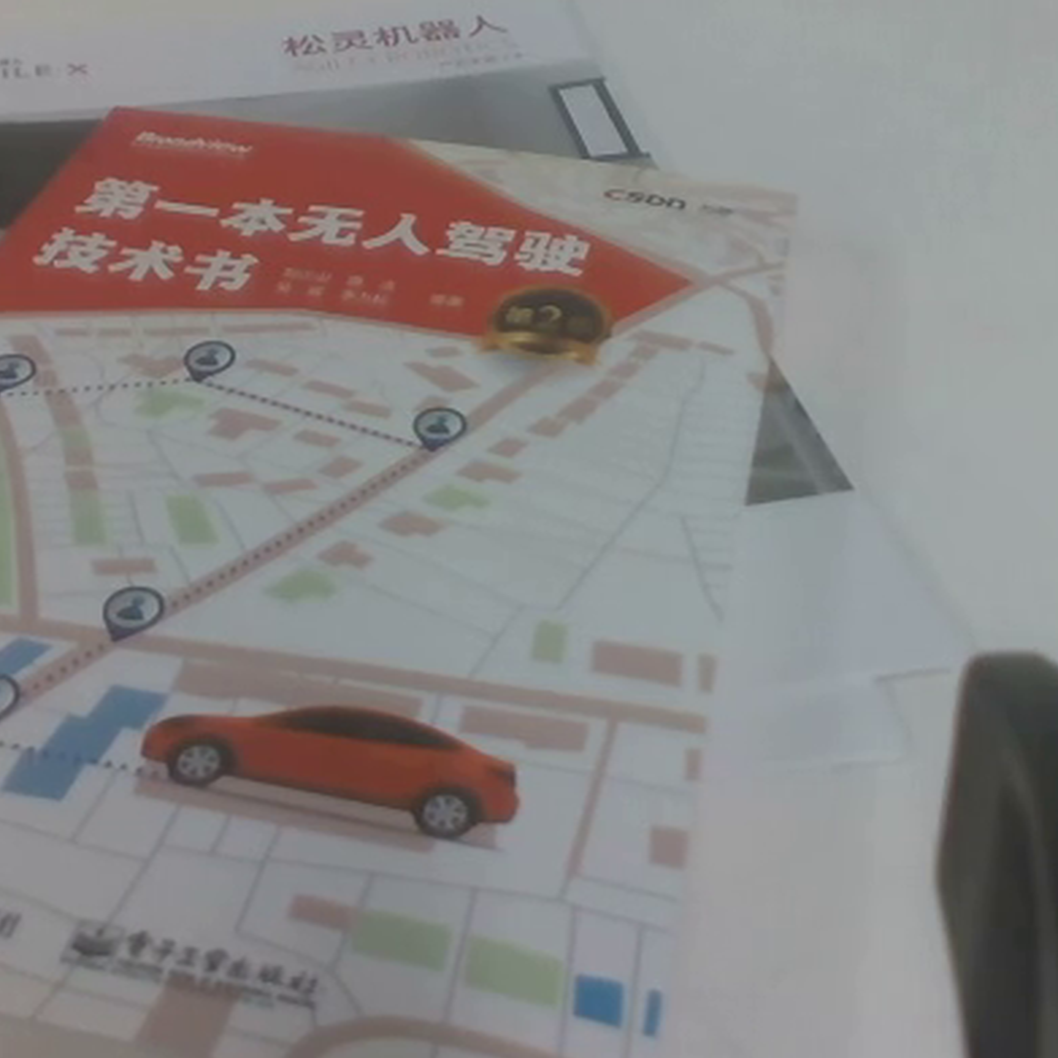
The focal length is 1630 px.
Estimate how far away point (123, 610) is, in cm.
28.5
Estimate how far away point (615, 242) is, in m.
0.37
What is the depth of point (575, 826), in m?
0.25
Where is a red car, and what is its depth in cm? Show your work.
Position in the image: (369, 756)
Edges: (161, 722), (518, 797)
Apparent size = sqrt((518 - 161)**2 + (797 - 722)**2) = 365 px
Physical size ~ 5.9 cm
Distance = focal length * physical size / apparent size = 1630 * 5.9 / 365 = 26.3 cm
